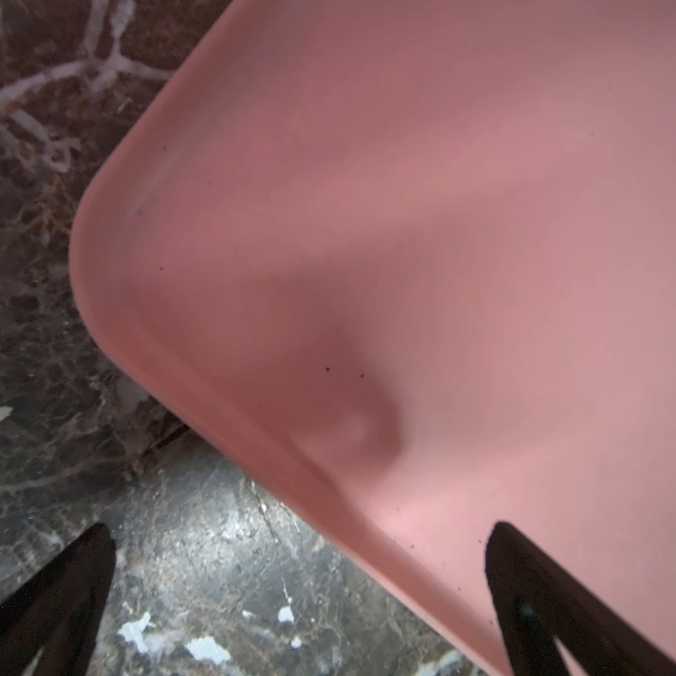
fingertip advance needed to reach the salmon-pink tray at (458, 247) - 5.9 cm
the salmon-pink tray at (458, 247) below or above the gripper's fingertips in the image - Above
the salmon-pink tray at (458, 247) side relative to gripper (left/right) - Right
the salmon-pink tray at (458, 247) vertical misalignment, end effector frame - 5.4 cm up
